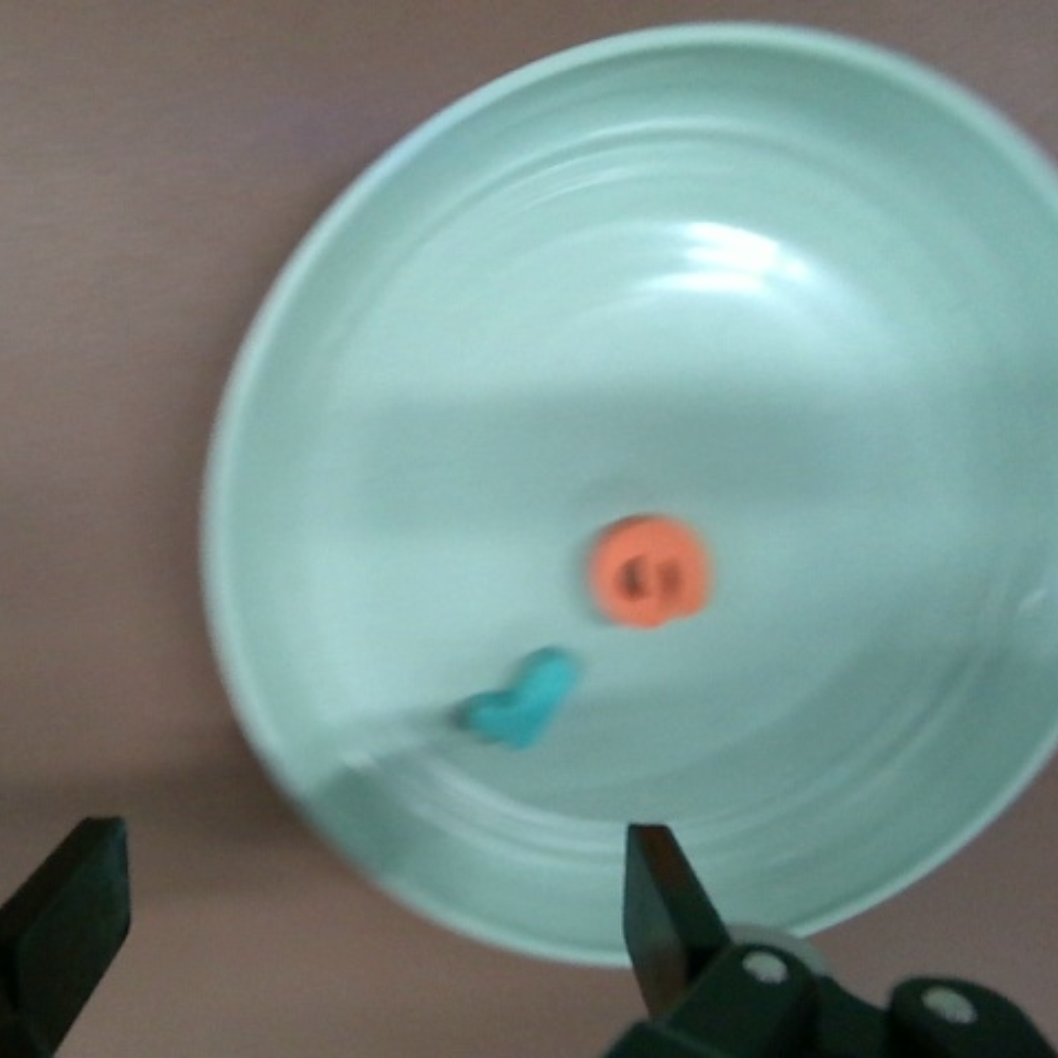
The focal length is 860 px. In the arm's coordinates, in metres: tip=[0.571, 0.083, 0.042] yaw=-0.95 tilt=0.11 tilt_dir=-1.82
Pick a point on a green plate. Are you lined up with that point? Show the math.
Green plate: at (735, 281)
Going straight down, the gripper lands at: (381, 769)
Gap right in the image ~ 0.079 m
Gap up in the image ~ 0.107 m
Image right, in the arm's axes = (cos(yaw), sin(yaw)) = (cos(-0.95), sin(-0.95)) = (0.582, -0.813)
Image up, in the arm's axes = (-sin(yaw), cos(yaw)) = (0.813, 0.582)
Move = gap right * image right + gap up * image up = 0.079 * (0.582, -0.813) + 0.107 * (0.813, 0.582) = (0.133, -0.002) m
Goal = tip + move = (0.571, 0.083) + (0.133, -0.002) = (0.704, 0.081) m
Length of the move = sqrt(0.133**2 + (-0.002)**2) = 0.133 m
Lined up (within 0.02 m)? 0.133 >= 0.02, so no
